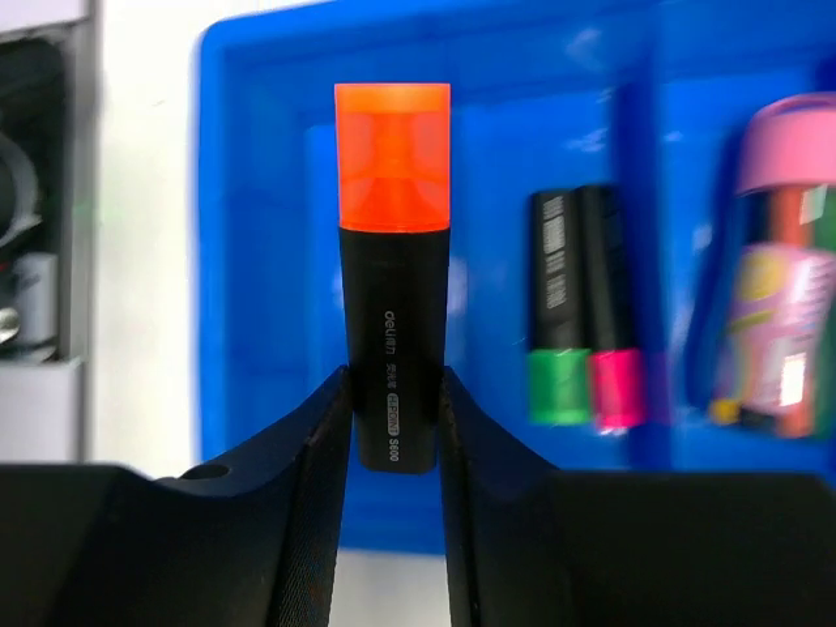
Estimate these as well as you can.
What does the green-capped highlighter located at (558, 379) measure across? 2.2 centimetres.
